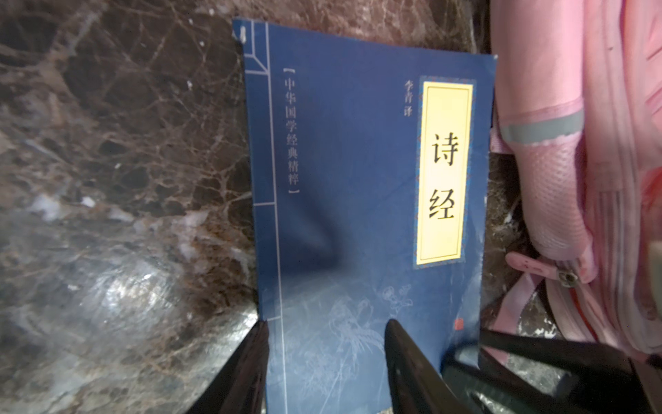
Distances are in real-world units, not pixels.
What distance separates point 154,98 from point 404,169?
0.110 metres

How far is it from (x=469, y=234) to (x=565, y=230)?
0.063m

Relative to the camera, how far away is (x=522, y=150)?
0.133 metres

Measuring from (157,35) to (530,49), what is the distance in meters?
0.168

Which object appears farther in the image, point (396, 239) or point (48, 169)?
point (396, 239)

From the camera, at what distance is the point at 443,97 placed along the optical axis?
11.6 cm

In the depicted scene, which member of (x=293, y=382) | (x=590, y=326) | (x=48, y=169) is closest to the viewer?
(x=48, y=169)

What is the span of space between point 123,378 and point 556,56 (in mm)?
233

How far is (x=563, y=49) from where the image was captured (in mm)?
110

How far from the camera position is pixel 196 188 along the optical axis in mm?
96

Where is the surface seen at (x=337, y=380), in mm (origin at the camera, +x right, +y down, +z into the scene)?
(7, 88, 121)

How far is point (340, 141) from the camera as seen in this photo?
10.4 centimetres

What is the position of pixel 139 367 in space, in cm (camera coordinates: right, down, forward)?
(-7.5, 6.4, 9.4)

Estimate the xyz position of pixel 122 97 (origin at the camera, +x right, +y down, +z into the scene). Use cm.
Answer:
(-7.3, -3.4, 8.3)

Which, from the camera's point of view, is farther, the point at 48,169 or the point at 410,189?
the point at 410,189

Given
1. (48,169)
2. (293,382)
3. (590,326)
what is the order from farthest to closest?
(590,326) > (293,382) > (48,169)

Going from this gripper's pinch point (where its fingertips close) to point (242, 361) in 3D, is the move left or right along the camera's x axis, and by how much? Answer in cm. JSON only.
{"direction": "left", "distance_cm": 2.5}

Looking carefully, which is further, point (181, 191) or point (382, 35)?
point (382, 35)

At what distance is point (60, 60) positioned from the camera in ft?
0.250

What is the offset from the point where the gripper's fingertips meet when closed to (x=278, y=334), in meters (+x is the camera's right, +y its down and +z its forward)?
(-0.020, 0.007, 0.013)

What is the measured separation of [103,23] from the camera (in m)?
0.079

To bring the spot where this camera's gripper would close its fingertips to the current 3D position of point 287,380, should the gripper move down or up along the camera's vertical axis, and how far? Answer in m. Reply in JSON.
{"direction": "down", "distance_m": 0.030}

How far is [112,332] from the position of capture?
9.0cm

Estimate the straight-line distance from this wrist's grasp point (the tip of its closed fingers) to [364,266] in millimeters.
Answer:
37

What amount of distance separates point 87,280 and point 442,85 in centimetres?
16.8

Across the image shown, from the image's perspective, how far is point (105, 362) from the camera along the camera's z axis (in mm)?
90

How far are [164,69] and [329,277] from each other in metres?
0.105
